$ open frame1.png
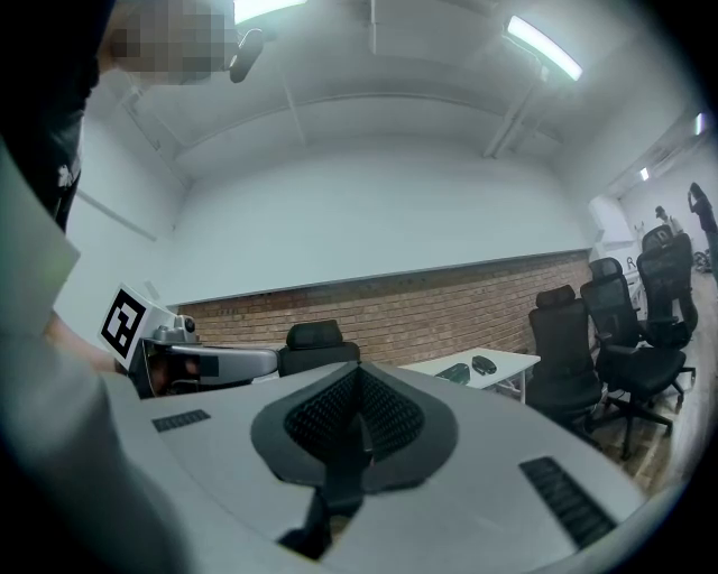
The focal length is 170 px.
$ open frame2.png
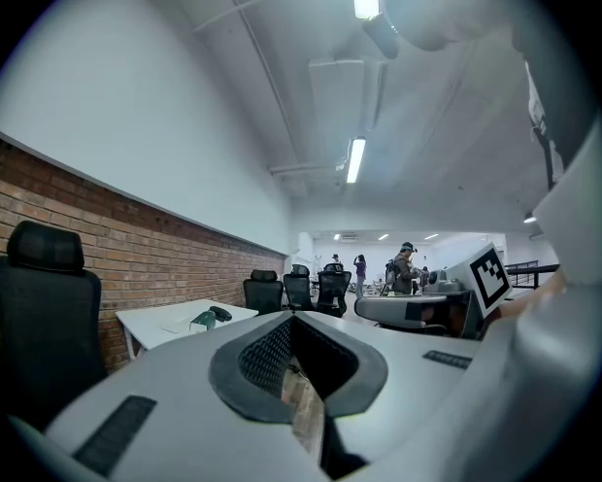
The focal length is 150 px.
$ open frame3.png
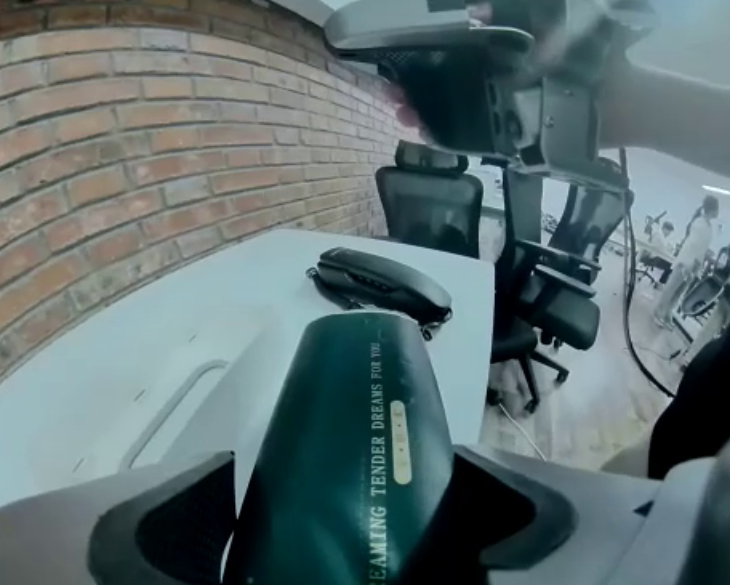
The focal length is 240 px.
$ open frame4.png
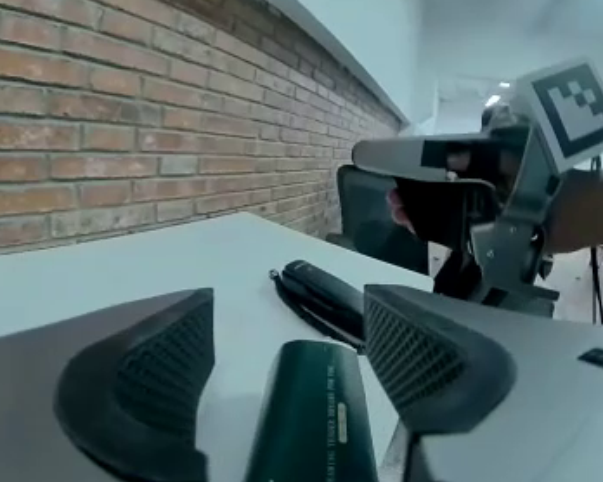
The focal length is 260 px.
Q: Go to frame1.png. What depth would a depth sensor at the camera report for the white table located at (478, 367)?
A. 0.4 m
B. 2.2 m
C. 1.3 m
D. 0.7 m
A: D
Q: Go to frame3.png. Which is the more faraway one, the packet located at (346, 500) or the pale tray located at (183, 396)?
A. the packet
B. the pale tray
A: B
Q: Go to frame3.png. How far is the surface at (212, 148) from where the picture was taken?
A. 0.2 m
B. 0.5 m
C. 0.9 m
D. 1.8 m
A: B
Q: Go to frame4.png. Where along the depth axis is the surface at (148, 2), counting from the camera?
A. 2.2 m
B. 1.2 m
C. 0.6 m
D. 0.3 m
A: D
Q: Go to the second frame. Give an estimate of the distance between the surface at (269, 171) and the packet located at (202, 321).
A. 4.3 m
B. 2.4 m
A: B
